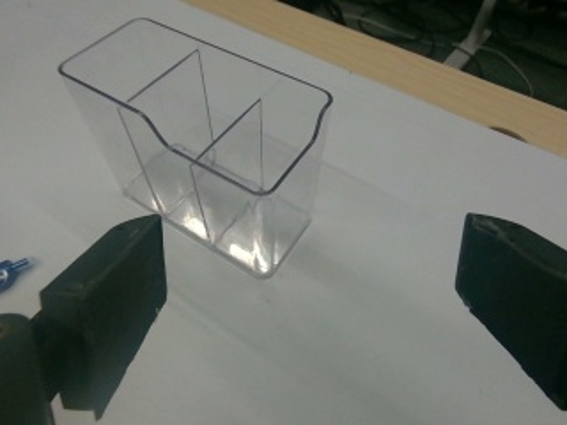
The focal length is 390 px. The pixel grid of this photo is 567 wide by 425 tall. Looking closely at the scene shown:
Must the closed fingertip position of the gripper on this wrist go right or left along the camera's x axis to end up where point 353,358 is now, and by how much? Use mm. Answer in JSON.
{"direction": "right", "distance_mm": 32}

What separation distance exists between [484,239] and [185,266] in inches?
7.40

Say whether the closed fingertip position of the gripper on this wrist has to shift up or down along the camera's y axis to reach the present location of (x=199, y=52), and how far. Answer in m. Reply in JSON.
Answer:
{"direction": "up", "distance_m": 0.100}

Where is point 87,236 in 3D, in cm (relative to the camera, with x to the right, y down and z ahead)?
(-12.8, 1.6, 24.8)

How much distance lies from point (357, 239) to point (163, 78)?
156 mm

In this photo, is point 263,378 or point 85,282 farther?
point 263,378

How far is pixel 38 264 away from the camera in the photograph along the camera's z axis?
0.235 meters

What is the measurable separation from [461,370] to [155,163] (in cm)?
19.8

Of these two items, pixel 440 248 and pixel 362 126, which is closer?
pixel 440 248

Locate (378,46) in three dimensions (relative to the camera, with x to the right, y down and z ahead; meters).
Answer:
(0.102, -0.178, 0.415)

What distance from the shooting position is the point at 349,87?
13.52 inches

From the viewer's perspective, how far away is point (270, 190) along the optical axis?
6.51 inches

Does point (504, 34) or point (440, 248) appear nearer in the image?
point (440, 248)

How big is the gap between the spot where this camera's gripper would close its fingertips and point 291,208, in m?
0.094

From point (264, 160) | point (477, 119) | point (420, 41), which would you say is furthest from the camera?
point (420, 41)

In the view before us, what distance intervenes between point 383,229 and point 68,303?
0.222 meters

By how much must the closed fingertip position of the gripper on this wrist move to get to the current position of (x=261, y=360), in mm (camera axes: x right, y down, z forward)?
(-18, 72, 95)

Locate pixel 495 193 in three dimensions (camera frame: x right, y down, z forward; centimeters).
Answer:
(15.2, -1.3, 27.8)

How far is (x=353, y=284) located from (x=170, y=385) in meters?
0.117

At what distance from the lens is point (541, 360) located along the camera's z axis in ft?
0.237

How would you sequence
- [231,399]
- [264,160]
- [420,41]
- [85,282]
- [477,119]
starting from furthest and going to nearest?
[420,41]
[477,119]
[264,160]
[231,399]
[85,282]

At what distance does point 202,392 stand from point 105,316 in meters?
0.148

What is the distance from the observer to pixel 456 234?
0.258m

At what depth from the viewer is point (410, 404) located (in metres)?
0.197

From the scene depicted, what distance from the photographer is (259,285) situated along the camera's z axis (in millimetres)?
233

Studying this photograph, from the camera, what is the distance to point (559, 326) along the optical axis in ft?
0.222

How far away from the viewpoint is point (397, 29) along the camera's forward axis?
1460 millimetres
